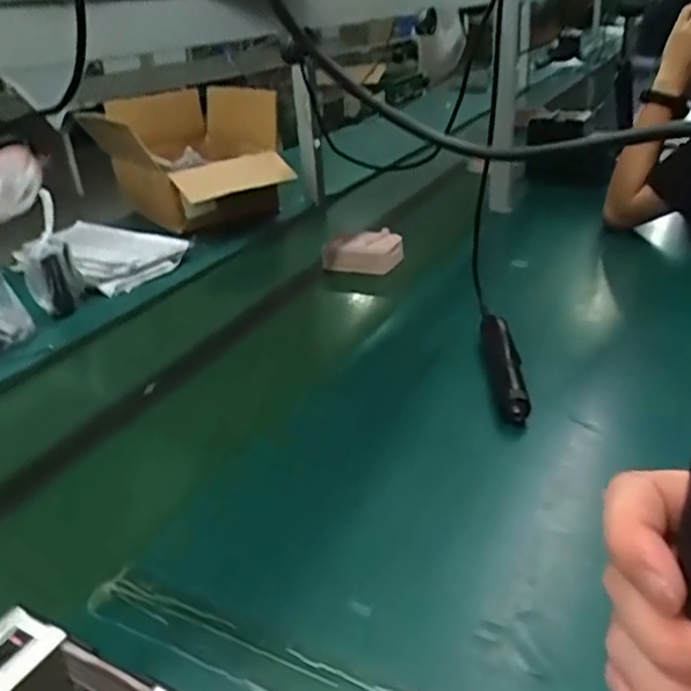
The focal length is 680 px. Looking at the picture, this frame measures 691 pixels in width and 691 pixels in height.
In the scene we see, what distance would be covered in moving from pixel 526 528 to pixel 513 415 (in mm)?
163

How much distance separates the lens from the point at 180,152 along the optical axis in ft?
5.66

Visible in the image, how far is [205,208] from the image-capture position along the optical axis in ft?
4.66

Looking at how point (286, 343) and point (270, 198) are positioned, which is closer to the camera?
point (286, 343)

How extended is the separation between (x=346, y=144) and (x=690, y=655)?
128.4 cm

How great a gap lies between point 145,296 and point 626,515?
1.03m

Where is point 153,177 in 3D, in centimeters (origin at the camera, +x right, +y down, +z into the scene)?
(-38.6, -33.7, 137.1)

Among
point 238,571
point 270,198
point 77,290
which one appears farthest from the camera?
point 270,198

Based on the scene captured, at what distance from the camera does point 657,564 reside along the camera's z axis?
0.20 metres

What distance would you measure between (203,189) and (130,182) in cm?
23.4

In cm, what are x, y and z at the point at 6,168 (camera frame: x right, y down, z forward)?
(-58.8, -30.6, 118.0)

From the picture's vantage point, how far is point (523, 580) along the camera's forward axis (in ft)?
1.83

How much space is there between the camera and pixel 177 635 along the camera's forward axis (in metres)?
0.52

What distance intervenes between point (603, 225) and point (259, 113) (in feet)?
2.42

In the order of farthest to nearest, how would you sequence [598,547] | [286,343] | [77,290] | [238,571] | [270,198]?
[270,198] → [77,290] → [286,343] → [238,571] → [598,547]

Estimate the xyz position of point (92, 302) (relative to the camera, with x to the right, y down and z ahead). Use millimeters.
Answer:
(-417, -72, 1121)

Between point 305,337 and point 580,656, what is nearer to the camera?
point 580,656

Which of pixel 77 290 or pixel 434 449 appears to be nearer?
pixel 434 449

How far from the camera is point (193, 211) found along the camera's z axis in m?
1.40

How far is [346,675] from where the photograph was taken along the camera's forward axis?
48.6 cm

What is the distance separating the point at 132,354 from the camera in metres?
1.16

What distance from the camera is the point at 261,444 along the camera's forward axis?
0.82 meters

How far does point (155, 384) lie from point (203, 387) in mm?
63
